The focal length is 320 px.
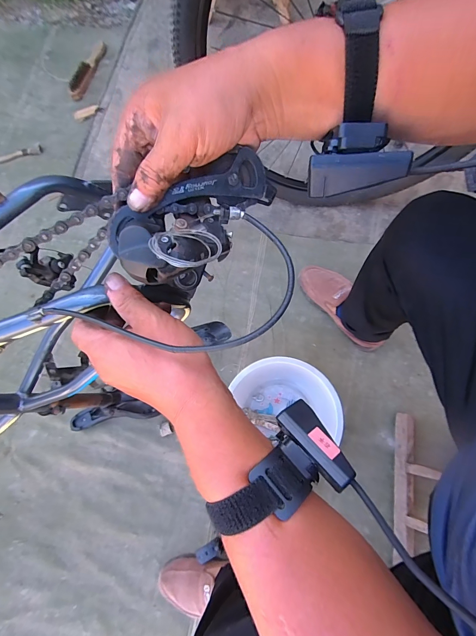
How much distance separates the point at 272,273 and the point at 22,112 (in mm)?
1002

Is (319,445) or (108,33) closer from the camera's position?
(319,445)

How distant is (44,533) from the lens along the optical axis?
0.704 meters

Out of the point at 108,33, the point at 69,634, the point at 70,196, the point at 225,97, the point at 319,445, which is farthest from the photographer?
the point at 108,33

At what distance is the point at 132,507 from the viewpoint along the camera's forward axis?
0.719 m

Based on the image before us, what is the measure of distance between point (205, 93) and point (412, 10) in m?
0.135

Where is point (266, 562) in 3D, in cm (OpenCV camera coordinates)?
(1.7, 14.5, 18.9)

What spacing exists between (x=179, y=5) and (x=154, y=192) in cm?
50.3

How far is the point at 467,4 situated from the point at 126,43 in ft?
4.373

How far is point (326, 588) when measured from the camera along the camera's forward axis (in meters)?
0.181

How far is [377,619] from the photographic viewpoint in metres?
0.174

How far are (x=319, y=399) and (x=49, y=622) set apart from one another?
2.409 feet

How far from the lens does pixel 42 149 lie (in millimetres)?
997

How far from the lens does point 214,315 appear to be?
0.829 m

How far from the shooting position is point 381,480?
68.9 cm

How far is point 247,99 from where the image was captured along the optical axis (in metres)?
0.205

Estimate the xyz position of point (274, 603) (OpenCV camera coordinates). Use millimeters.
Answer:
(21, 163, 182)

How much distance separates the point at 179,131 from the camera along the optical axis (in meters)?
0.200

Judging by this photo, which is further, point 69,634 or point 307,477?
point 69,634

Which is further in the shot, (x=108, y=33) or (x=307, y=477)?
(x=108, y=33)

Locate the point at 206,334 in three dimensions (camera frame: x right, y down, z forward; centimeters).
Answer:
(-7.2, 3.8, 73.0)

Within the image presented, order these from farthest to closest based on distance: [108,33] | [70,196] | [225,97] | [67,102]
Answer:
1. [108,33]
2. [67,102]
3. [70,196]
4. [225,97]

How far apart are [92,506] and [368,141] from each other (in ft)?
2.787
